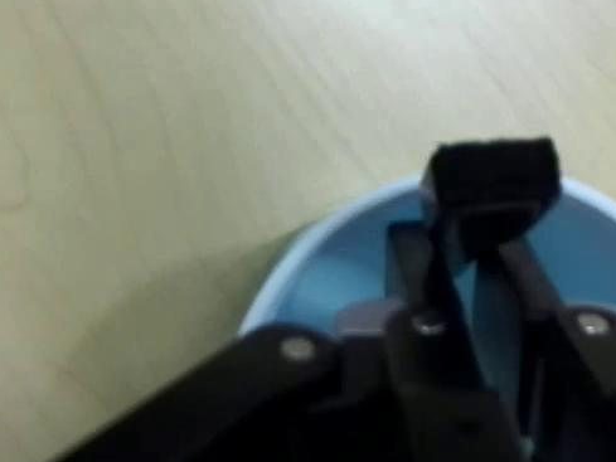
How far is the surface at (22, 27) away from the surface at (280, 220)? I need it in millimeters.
approximately 97 mm

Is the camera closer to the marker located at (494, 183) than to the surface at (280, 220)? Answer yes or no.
yes

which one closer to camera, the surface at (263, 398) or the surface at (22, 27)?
the surface at (263, 398)

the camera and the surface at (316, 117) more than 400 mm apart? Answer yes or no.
no

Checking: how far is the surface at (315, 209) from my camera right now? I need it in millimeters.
approximately 289 mm

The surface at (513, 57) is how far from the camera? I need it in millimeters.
approximately 295 mm

